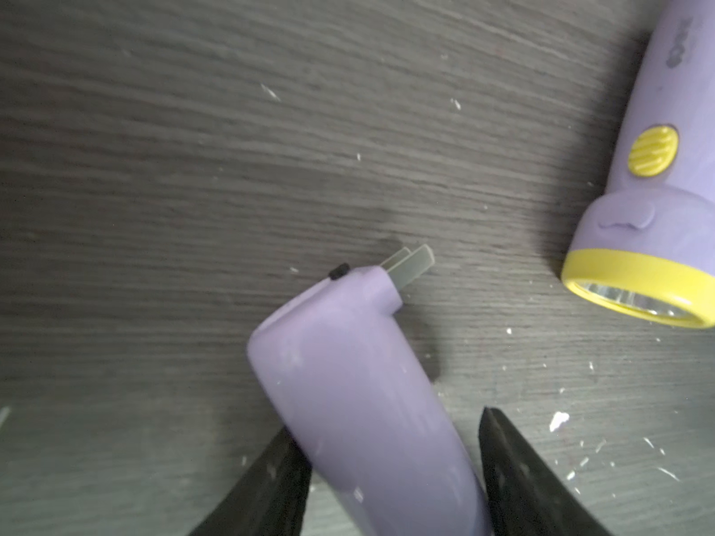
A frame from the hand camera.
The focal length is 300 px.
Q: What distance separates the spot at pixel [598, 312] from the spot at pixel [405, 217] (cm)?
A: ~10.0 cm
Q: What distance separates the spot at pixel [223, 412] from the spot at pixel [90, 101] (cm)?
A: ~8.4 cm
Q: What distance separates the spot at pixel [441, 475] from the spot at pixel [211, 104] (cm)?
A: ~10.6 cm
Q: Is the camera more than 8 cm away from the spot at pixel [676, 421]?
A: yes
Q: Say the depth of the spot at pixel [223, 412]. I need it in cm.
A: ~9.5 cm
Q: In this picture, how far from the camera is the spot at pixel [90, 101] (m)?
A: ~0.081 m
